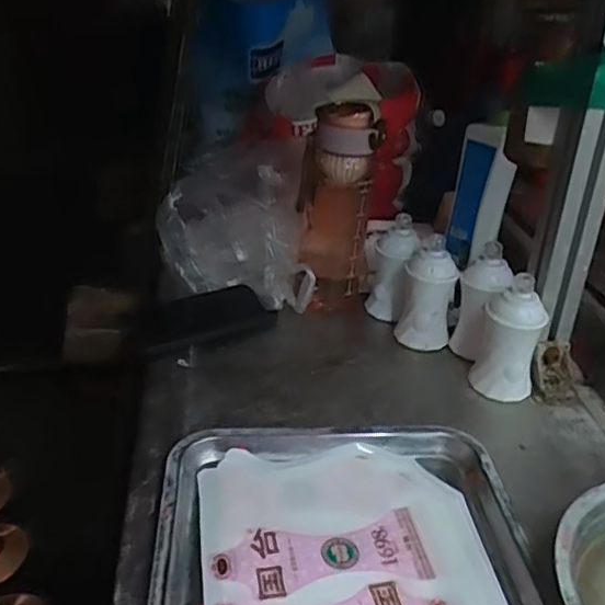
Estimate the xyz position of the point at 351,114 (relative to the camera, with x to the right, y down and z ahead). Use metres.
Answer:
(0.051, -0.196, 0.672)

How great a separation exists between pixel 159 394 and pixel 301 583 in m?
0.24

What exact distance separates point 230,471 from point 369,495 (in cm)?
11.2

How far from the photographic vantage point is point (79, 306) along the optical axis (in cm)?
92.8

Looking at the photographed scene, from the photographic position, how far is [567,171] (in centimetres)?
56.7

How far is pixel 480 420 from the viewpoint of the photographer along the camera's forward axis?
1.976ft

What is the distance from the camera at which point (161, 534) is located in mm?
442

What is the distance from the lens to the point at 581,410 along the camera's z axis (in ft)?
2.01

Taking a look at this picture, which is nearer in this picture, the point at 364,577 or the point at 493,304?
the point at 364,577

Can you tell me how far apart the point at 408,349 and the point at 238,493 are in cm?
27.3

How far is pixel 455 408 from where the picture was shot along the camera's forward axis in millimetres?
608

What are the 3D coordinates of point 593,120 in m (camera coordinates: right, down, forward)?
(0.241, -0.151, 0.535)

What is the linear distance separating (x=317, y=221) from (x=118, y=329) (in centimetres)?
32.7

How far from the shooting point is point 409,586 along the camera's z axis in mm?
433

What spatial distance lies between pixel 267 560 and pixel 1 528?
0.41 meters

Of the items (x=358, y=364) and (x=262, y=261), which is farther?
(x=262, y=261)

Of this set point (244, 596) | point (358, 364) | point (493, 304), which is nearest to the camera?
point (244, 596)

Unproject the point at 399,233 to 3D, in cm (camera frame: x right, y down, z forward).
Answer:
(10.7, -7.6, 71.4)

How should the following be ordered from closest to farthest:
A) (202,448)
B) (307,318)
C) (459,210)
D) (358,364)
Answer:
(202,448) → (358,364) → (307,318) → (459,210)

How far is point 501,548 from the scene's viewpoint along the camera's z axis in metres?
0.45

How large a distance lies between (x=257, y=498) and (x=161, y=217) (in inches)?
15.43

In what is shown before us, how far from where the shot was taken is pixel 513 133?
610 millimetres

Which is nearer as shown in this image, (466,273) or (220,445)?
(220,445)
